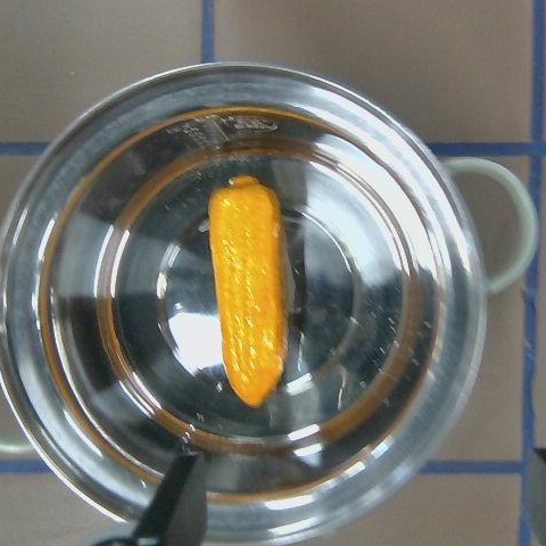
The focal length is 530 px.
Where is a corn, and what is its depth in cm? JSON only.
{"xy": [246, 228], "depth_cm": 30.7}
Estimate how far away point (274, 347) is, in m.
0.312
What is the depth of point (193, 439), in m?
0.329
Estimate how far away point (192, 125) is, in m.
0.284
